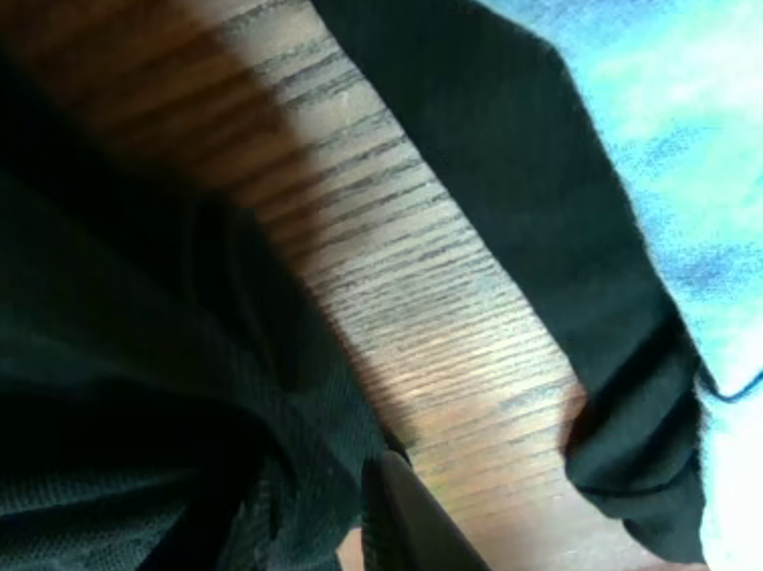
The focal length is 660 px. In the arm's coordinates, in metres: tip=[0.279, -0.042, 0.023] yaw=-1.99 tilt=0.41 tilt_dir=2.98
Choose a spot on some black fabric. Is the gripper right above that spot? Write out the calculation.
Black fabric: pixel (469, 79)
Going straight down, the gripper lands at: (298, 353)
Gap right in the picture ≈ 0.022 m
Gap up in the picture ≈ 0.048 m
Picture right, in the arm's axes = (cos(yaw), sin(yaw)) = (cos(-1.99), sin(-1.99)) = (-0.407, -0.913)
Picture up, in the arm's axes = (-sin(yaw), cos(yaw)) = (0.913, -0.407)
Move = gap right * picture right + gap up * picture up = 0.022 * (-0.407, -0.913) + 0.048 * (0.913, -0.407) = (0.035, -0.040) m
New position = tip + move = (0.279, -0.042) + (0.035, -0.040) = (0.314, -0.082) m
Distance to move = sqrt(0.035^2 + (-0.040)^2) = 0.053 m
Lined up (within 0.02 m)? 0.053 >= 0.02, so no
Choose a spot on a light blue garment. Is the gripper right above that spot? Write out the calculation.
Light blue garment: pixel (747, 9)
Going straight down, the gripper lands at: (298, 353)
Gap right in the picture ≈ 0.042 m
Gap up in the picture ≈ 0.065 m
Picture right, in the arm's axes = (cos(yaw), sin(yaw)) = (cos(-1.99), sin(-1.99)) = (-0.407, -0.913)
Picture up, in the arm's axes = (-sin(yaw), cos(yaw)) = (0.913, -0.407)
Move = gap right * picture right + gap up * picture up = 0.042 * (-0.407, -0.913) + 0.065 * (0.913, -0.407) = (0.042, -0.065) m
New position = tip + move = (0.279, -0.042) + (0.042, -0.065) = (0.321, -0.107) m
Distance to move = sqrt(0.042^2 + (-0.065)^2) = 0.077 m
Lined up (within 0.02 m)? 0.077 >= 0.02, so no
